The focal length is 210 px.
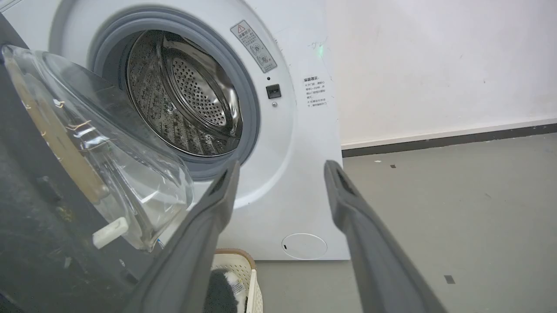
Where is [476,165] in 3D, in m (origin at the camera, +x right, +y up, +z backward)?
(0.712, -0.038, -0.740)

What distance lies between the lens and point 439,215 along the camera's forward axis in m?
0.62

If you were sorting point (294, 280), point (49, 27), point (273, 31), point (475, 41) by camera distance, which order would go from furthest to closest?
point (475, 41) > point (294, 280) > point (49, 27) > point (273, 31)

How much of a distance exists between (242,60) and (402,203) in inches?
25.91

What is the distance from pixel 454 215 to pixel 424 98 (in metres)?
0.43

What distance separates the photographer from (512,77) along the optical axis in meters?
0.70

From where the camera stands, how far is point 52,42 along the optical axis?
0.35 metres

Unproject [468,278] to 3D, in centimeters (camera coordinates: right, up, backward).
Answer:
(43.7, -28.2, -46.4)

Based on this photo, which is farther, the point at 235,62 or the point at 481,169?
the point at 481,169

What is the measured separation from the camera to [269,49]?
32.1 cm

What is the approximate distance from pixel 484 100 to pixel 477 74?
0.11 meters

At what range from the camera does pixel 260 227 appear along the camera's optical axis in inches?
20.53

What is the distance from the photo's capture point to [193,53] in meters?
0.70

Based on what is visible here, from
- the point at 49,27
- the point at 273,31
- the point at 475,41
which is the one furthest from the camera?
the point at 475,41

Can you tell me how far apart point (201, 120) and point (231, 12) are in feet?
1.85

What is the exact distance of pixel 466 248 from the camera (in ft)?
1.70

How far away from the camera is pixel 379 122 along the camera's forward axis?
2.813 ft

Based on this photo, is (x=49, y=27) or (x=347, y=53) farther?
(x=347, y=53)

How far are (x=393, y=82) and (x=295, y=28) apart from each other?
63.2cm

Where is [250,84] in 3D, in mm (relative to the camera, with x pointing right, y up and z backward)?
(-44, 118, -358)

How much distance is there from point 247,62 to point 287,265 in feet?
1.76

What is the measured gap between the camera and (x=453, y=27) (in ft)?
2.13

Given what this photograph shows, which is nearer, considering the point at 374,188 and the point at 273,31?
the point at 273,31
